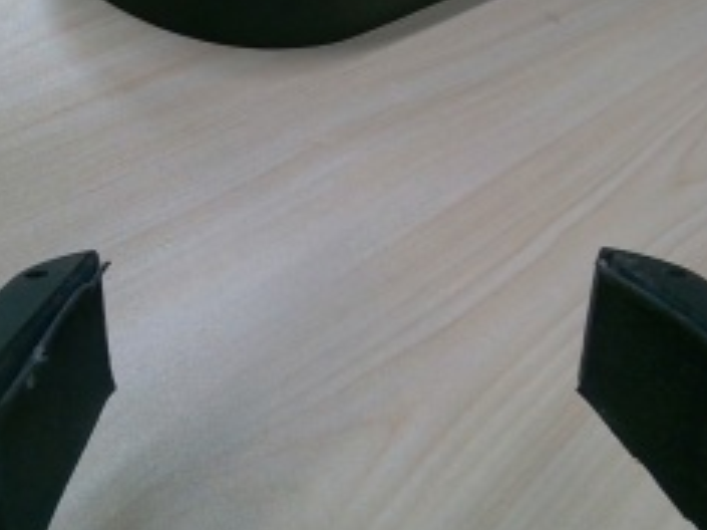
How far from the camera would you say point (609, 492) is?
6.75 inches

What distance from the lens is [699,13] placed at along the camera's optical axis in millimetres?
299

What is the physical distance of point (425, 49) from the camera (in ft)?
0.767

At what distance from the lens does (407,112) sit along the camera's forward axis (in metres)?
0.216

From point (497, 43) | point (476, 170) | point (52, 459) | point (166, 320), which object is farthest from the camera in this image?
point (497, 43)

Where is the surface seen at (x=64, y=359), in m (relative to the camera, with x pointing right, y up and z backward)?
(-0.037, -0.012, -0.080)

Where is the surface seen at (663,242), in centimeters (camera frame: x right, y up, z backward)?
(9.9, 0.7, -22.1)

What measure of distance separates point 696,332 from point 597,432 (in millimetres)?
107

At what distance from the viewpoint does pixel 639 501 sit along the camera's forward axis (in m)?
0.173

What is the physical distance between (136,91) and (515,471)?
147 mm

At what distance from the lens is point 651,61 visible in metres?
0.269

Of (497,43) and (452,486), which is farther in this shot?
(497,43)

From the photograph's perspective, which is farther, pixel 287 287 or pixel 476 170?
pixel 476 170

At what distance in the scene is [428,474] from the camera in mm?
159

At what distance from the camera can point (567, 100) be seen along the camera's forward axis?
243mm

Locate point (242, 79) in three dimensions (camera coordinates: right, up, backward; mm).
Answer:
(-35, 58, -202)

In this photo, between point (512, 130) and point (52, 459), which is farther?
point (512, 130)

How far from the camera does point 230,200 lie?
0.587 feet

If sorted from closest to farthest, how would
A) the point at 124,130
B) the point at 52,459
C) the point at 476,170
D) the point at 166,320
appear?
the point at 52,459 < the point at 166,320 < the point at 124,130 < the point at 476,170

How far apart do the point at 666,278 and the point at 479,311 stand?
0.314ft

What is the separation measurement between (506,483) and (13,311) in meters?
0.128

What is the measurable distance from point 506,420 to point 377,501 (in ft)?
0.137

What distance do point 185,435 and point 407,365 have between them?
0.059m
